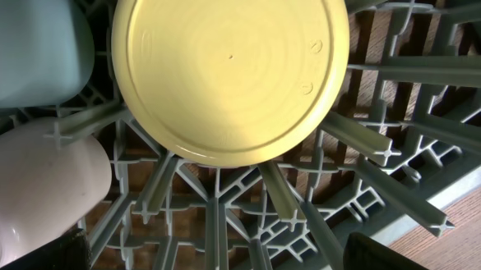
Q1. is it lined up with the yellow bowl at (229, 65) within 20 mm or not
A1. no

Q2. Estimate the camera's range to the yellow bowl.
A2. That's 109 mm.

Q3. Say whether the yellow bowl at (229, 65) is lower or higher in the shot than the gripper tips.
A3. The yellow bowl at (229, 65) is higher in the shot.

